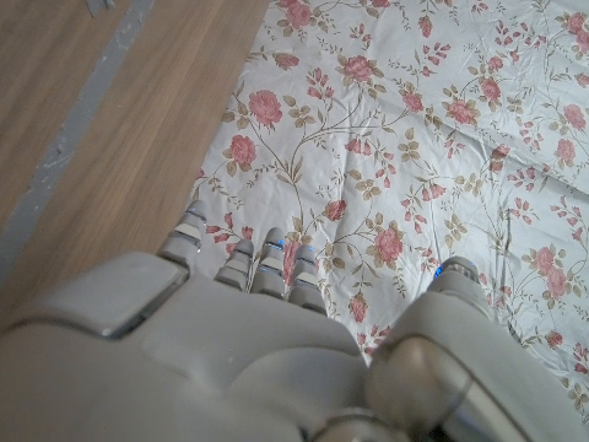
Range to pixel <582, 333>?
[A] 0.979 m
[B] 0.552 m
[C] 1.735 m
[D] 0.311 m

B

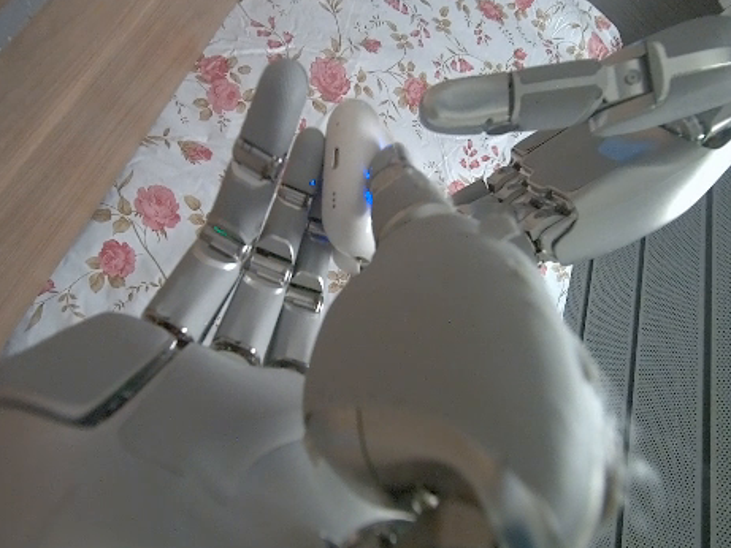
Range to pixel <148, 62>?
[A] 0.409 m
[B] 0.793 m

A

